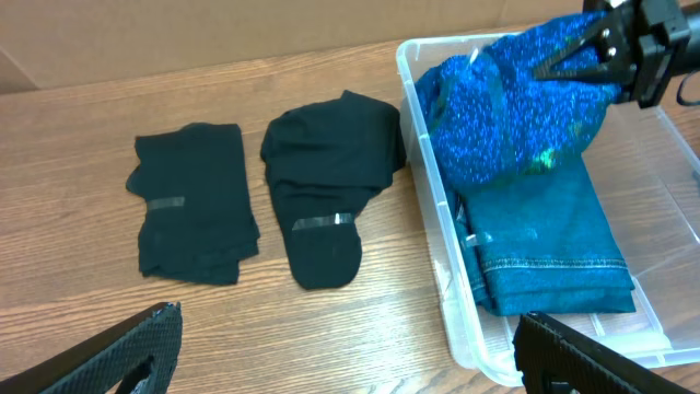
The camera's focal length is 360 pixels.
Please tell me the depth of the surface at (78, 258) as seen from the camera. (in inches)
That's 17.5 inches.
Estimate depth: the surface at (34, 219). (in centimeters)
Estimated at 47.1 centimeters.
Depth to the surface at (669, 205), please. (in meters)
The surface at (669, 205) sits about 0.376 meters away.
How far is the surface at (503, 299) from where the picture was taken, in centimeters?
Close to 36.1 centimeters.
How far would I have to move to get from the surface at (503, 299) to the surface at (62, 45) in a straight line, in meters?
0.702 meters
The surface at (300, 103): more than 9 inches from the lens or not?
Yes.
